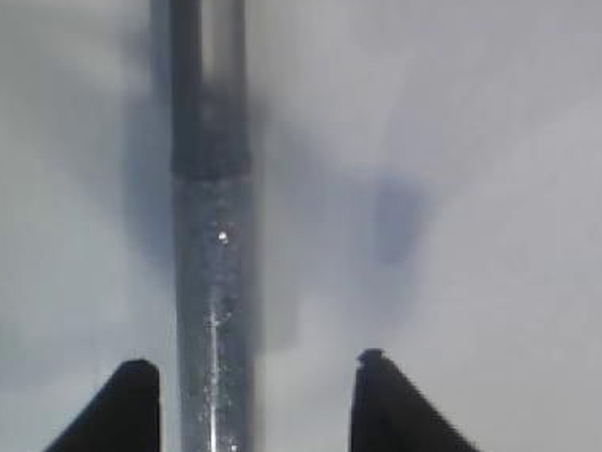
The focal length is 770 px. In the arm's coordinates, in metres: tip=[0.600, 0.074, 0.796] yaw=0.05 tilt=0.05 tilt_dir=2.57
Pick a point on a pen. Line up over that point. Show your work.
Pen: at (213, 331)
Going straight down, the gripper lands at: (259, 351)
Offset right in the image ≈ -0.009 m
Offset up in the image ≈ 0.004 m
Image right, in the arm's axes = (cos(yaw), sin(yaw)) = (cos(0.05), sin(0.05)) = (0.999, 0.050)
Image up, in the arm's axes = (-sin(yaw), cos(yaw)) = (-0.050, 0.999)
Move = offset right × image right + offset up × image up = -0.009 × (0.999, 0.050) + 0.004 × (-0.050, 0.999) = (-0.009, 0.004) m
Goal = tip + move = (0.600, 0.074) + (-0.009, 0.004) = (0.591, 0.078) m
Length of the move = √((-0.009)² + 0.004²) = 0.010 m
Lined up already (within 0.02 m)? 0.010 < 0.02, so yes
